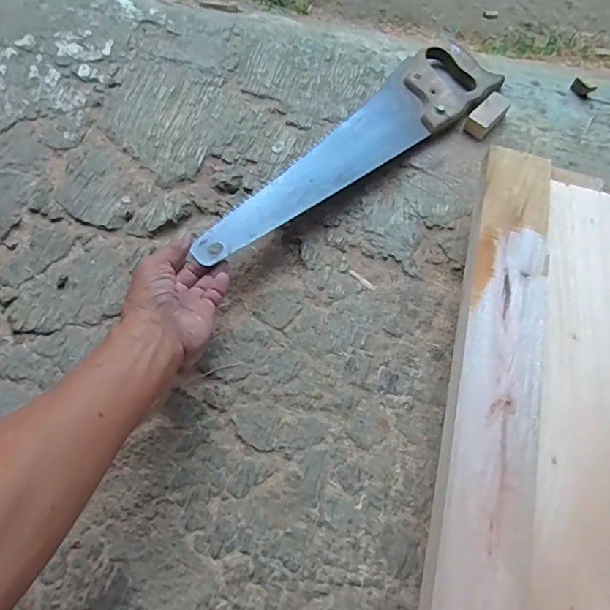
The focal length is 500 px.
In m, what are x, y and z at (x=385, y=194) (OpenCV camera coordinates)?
(0.103, -0.142, 0.637)

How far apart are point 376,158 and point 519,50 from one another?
48.5cm

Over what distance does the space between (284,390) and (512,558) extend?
25.5 centimetres

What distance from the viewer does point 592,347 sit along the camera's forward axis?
1.599 ft

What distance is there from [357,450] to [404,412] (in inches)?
2.51

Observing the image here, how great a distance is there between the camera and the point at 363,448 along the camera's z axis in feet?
1.655

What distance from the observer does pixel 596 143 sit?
689mm

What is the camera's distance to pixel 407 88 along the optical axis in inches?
26.84

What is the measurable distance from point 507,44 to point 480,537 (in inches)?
34.24

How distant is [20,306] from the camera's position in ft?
1.815

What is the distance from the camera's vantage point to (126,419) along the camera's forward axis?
1.165ft

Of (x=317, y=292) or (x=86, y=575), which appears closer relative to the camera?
(x=86, y=575)

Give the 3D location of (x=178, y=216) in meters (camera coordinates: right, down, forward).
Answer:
(-0.156, -0.109, 0.613)

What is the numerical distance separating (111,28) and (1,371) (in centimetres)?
52.3

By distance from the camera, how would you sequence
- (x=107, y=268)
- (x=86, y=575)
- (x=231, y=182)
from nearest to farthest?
(x=86, y=575) < (x=107, y=268) < (x=231, y=182)

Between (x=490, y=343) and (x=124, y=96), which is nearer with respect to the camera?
(x=490, y=343)

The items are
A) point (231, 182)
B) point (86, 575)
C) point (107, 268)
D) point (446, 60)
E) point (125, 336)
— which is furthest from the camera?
point (446, 60)

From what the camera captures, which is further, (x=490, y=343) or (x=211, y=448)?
(x=211, y=448)

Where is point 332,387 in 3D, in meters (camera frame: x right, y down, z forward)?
(0.029, 0.088, 0.531)

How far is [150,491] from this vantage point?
478mm

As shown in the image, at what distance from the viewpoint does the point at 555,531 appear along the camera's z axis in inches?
16.32

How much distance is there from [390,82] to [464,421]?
49.1 cm

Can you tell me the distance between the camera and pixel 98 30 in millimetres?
730
